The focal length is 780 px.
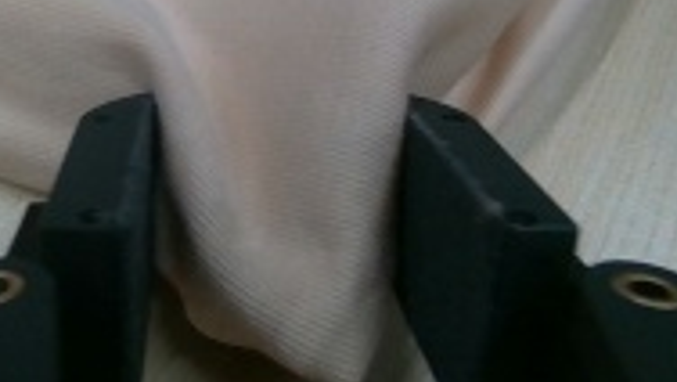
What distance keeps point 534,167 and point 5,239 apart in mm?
78

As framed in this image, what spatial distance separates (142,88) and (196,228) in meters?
0.02

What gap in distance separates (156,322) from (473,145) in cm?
4.3

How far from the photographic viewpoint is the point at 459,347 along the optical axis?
0.08 meters

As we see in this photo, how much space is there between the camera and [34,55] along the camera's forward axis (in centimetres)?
9.5

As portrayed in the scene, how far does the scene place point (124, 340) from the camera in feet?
0.23

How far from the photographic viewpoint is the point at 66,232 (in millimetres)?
67

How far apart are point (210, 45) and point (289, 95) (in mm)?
14

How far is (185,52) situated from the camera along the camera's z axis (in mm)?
97

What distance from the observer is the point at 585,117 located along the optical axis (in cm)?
13.1

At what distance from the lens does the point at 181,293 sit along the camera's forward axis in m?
0.09

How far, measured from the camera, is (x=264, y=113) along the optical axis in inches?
3.70

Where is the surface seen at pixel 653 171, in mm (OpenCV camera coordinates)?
(47, -3, 128)

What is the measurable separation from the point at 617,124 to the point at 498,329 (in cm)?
6.7

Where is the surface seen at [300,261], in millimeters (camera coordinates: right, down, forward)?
(-5, 8, 89)

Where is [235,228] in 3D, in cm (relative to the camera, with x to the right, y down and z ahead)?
(-1.2, 0.4, 8.8)

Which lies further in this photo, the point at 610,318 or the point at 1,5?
the point at 1,5

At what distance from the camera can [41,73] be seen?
0.10 meters

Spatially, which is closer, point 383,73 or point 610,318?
point 610,318

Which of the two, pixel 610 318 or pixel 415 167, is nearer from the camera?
pixel 610 318

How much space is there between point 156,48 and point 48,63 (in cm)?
1.5
